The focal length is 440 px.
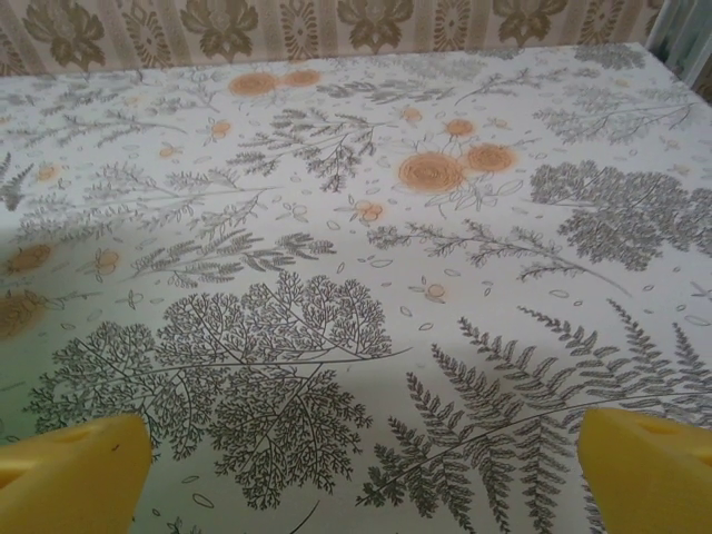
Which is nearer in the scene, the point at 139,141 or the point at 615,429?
the point at 615,429

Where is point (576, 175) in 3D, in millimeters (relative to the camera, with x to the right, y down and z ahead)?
(134, -56, 265)

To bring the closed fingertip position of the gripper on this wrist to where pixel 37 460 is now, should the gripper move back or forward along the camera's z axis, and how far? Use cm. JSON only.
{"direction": "back", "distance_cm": 2.3}

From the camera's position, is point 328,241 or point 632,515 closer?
point 632,515

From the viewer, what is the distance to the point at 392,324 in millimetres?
200

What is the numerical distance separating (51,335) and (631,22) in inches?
20.35

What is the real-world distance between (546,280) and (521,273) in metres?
0.01

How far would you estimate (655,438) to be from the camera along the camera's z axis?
74 millimetres

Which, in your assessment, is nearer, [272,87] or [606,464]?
[606,464]

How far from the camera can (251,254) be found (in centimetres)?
23.2

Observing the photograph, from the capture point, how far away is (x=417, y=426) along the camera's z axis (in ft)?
0.56

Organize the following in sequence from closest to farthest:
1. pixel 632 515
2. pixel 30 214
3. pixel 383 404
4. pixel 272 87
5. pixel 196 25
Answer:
pixel 632 515 → pixel 383 404 → pixel 30 214 → pixel 272 87 → pixel 196 25

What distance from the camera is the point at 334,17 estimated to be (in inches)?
15.49

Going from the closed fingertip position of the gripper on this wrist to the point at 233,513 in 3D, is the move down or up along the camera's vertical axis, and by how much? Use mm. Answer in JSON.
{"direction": "down", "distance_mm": 51}

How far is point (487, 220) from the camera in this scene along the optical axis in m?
0.24

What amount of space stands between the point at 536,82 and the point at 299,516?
1.121ft

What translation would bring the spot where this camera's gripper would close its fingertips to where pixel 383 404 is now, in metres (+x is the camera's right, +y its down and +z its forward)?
(0.009, 0.020, 0.082)

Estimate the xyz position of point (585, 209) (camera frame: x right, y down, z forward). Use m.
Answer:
(0.129, -0.032, 0.245)

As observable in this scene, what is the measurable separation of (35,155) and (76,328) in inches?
6.71

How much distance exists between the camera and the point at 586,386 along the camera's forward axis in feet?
0.58

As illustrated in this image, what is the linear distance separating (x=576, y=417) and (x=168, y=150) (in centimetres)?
28.8

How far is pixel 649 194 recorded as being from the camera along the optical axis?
9.91 inches

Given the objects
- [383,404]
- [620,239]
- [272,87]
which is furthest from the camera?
[272,87]

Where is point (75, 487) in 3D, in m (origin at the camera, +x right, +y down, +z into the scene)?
(-0.047, 0.036, 0.071)

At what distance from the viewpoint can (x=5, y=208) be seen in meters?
0.26

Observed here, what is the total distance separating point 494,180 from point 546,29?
241 millimetres

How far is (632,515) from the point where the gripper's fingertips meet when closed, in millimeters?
52
